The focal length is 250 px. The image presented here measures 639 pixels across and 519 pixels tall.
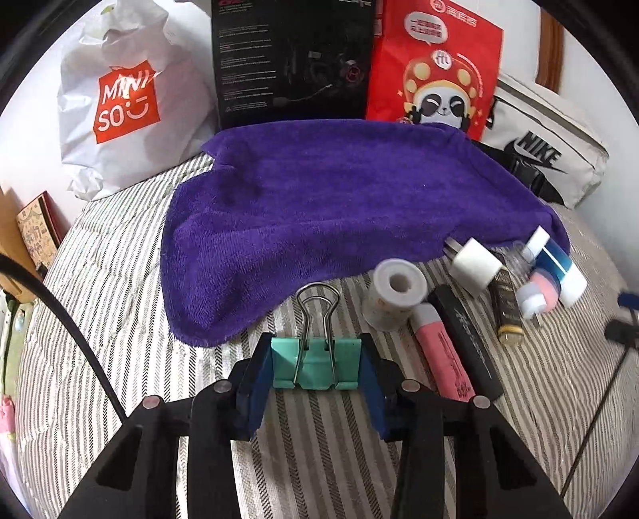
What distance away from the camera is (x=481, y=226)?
0.486 ft

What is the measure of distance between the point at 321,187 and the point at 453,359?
17.4cm

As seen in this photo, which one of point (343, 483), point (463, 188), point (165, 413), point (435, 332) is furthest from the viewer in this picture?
point (463, 188)

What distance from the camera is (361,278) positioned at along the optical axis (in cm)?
15.4

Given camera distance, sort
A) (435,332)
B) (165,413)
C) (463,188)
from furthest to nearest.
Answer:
1. (463,188)
2. (435,332)
3. (165,413)

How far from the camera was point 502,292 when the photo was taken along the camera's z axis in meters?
0.136

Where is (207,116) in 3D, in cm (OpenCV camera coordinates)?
(-14.6, -21.6, 25.6)

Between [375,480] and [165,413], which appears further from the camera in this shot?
[375,480]

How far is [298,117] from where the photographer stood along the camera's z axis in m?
0.284

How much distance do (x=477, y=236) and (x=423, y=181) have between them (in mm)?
103

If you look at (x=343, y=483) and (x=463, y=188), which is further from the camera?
(x=463, y=188)

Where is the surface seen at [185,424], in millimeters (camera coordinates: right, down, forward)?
(-42, 48, 60)

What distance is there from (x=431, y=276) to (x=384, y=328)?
0.057m

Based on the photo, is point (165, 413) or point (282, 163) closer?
point (165, 413)

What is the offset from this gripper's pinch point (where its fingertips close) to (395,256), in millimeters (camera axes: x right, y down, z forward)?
(52, -48, 21)

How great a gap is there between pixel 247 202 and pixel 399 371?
0.534ft

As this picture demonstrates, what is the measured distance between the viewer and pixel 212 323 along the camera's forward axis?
0.118m

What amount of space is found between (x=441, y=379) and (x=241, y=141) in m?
0.278

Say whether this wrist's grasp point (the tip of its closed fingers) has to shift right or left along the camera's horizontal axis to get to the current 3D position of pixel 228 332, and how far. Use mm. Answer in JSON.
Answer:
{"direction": "left", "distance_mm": 46}

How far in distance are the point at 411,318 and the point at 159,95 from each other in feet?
0.998

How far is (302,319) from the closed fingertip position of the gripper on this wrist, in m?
0.014

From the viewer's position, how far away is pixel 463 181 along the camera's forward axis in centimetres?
24.3

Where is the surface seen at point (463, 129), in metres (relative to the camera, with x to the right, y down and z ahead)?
(0.250, -0.249, 0.304)

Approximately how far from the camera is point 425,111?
0.273 meters

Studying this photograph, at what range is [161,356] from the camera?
0.383 ft

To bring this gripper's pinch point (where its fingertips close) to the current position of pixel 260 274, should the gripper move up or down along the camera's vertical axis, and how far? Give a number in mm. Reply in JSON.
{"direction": "up", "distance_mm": 36}

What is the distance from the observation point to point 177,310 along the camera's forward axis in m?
0.109
